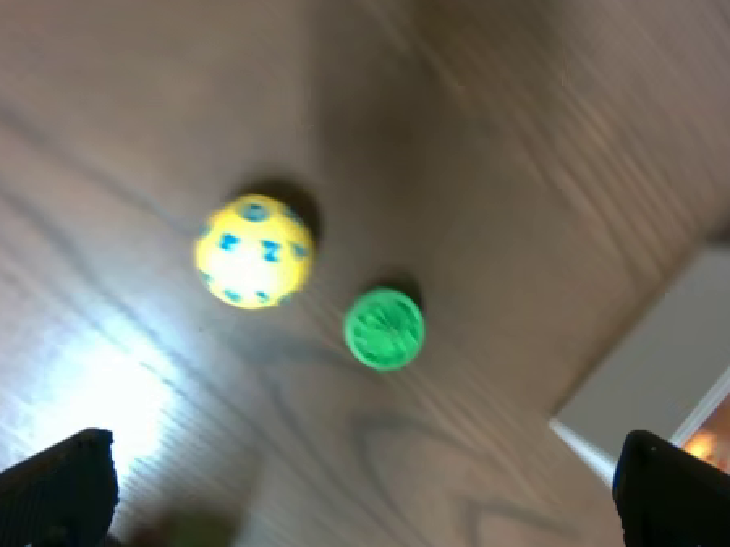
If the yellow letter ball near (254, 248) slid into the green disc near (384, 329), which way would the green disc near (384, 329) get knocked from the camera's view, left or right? right
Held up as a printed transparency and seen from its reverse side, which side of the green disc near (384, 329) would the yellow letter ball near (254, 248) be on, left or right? right
